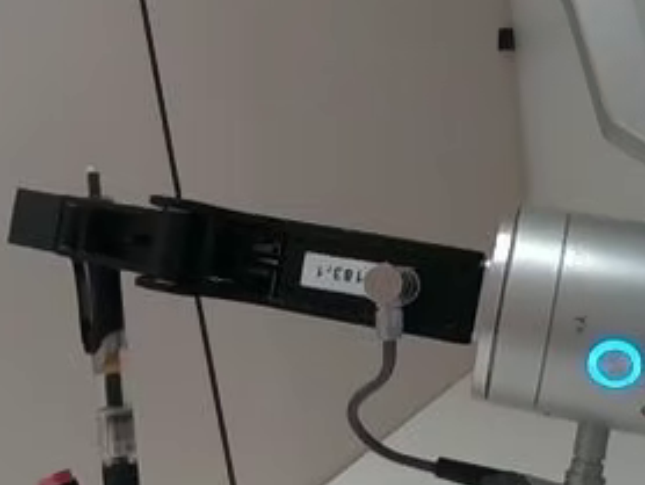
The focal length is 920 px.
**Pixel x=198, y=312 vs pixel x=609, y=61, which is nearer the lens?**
pixel x=609, y=61

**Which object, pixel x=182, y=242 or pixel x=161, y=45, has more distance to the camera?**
pixel x=161, y=45

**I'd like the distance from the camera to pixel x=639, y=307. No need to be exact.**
237mm

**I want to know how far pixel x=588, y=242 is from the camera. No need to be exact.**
246mm

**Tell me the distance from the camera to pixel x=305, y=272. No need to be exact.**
257mm

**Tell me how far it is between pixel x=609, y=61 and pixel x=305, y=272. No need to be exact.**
102mm

